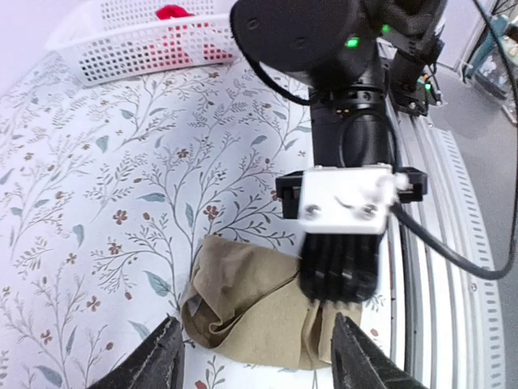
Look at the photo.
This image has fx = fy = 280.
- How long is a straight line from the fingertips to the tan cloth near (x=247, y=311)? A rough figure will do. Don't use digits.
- Five inches
